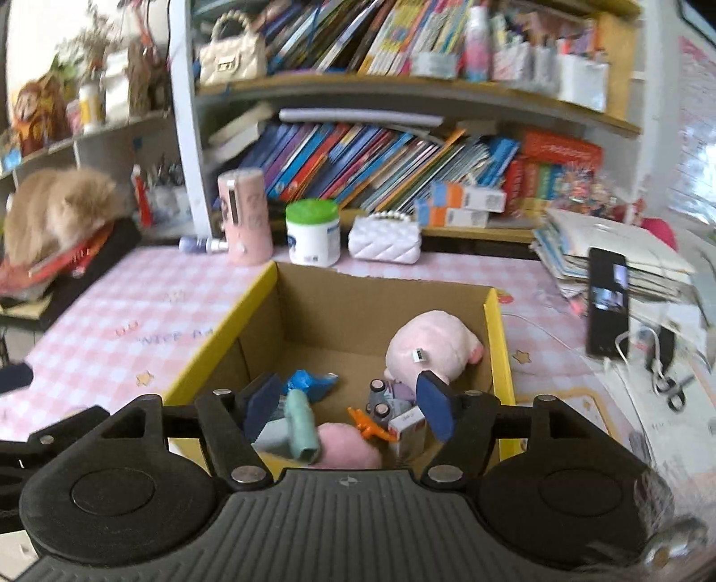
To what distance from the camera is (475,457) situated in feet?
0.203

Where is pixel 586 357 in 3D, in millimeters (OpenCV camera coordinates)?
(346, 86, 386)

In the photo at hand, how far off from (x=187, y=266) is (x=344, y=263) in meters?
0.313

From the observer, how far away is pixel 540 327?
1.467ft

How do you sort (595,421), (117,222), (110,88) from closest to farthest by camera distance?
1. (595,421)
2. (110,88)
3. (117,222)

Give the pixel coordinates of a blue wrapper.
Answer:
(309, 384)

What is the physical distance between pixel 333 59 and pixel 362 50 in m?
0.060

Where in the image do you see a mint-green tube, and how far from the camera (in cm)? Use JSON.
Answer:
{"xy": [302, 425], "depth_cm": 25.2}

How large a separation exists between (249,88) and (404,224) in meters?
0.391

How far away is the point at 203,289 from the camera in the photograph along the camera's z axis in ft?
1.784

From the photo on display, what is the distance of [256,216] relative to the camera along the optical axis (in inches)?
22.21

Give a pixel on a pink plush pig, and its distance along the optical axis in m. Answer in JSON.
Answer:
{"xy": [432, 347], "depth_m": 0.281}

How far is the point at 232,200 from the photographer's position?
53.0cm

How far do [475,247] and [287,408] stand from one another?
20.70 inches

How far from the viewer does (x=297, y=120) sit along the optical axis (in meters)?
0.575

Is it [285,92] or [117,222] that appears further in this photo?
[117,222]

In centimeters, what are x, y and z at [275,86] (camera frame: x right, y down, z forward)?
(-12.9, -39.3, 52.6)

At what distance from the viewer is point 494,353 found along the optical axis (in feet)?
0.879

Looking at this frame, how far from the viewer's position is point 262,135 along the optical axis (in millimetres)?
636

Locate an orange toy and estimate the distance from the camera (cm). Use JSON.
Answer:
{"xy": [367, 423], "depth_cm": 27.4}

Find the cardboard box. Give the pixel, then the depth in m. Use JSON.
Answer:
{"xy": [381, 309], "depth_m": 0.361}

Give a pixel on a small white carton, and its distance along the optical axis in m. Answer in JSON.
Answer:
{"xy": [405, 423], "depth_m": 0.265}

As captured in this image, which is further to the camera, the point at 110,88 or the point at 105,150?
the point at 105,150
